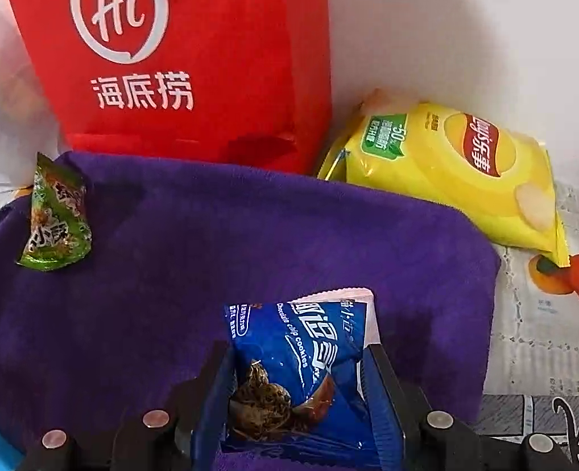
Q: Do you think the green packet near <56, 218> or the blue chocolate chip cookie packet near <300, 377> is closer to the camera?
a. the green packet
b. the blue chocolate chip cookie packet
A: b. the blue chocolate chip cookie packet
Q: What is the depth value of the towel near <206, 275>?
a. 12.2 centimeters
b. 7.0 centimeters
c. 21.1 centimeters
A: c. 21.1 centimeters
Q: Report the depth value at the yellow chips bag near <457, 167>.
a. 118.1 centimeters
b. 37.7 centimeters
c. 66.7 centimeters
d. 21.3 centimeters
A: d. 21.3 centimeters
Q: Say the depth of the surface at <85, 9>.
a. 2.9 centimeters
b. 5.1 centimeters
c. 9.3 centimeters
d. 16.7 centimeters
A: d. 16.7 centimeters
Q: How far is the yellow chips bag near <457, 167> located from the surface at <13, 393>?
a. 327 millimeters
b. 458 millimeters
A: a. 327 millimeters
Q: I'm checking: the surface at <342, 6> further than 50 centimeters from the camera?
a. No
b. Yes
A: a. No
